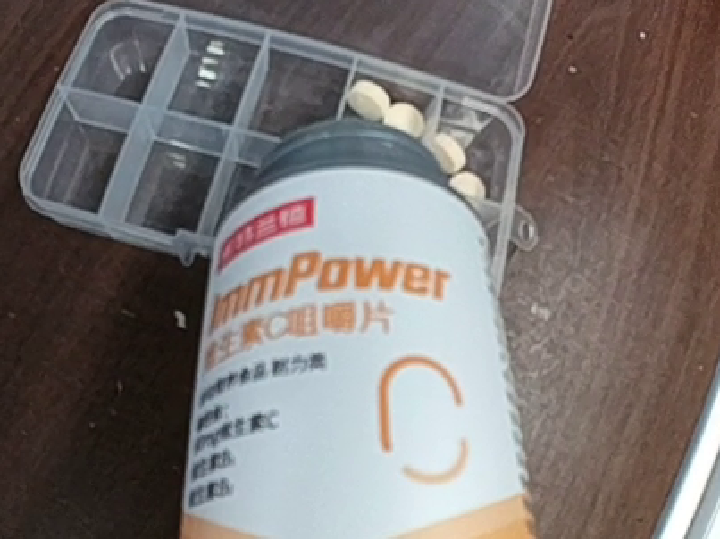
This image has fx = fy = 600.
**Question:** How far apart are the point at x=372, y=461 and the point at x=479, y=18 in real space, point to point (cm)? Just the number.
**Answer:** 16.5

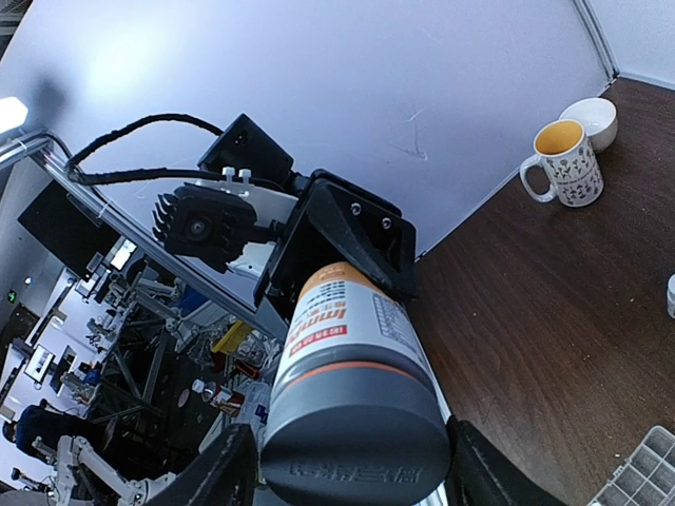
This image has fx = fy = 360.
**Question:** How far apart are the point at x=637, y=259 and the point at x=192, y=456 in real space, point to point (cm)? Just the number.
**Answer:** 283.6

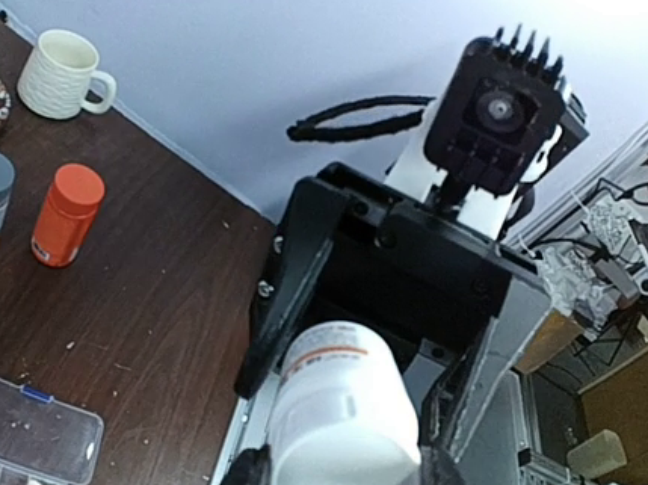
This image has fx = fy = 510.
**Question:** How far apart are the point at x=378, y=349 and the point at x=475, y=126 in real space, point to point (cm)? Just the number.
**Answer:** 8.5

